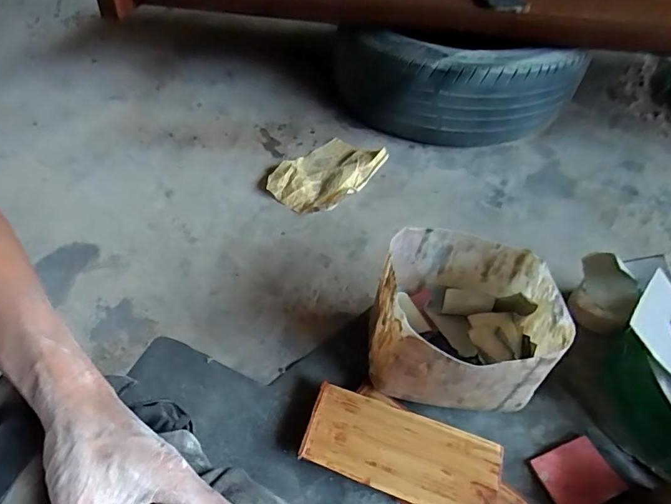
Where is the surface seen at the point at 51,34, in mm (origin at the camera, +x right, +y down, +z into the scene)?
(-987, -754, 1428)

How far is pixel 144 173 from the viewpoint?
3.215ft

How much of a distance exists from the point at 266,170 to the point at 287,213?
13.7cm

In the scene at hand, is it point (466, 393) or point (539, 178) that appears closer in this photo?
point (466, 393)

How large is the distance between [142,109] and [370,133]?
0.601m

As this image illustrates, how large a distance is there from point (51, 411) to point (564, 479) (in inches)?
24.77

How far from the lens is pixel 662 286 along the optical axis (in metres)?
0.692

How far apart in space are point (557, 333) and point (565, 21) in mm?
648

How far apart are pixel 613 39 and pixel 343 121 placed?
53.8 cm

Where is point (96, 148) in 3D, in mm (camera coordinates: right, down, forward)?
(-594, -257, 1030)

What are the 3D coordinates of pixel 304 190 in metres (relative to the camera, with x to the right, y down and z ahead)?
(-0.072, -0.131, 0.943)

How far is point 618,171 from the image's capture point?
103.0cm

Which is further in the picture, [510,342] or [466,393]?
[510,342]

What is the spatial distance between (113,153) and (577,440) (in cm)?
106.9

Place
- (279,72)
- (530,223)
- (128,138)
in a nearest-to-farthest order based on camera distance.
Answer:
(530,223) → (128,138) → (279,72)

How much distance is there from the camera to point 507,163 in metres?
1.040

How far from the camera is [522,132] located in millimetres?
1066

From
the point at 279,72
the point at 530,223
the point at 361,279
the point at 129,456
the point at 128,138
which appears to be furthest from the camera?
the point at 279,72

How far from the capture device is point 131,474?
23.3 centimetres

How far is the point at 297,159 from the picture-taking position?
1.016 metres

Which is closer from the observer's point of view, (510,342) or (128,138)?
(510,342)

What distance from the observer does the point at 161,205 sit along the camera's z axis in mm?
914

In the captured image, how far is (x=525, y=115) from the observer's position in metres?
1.022
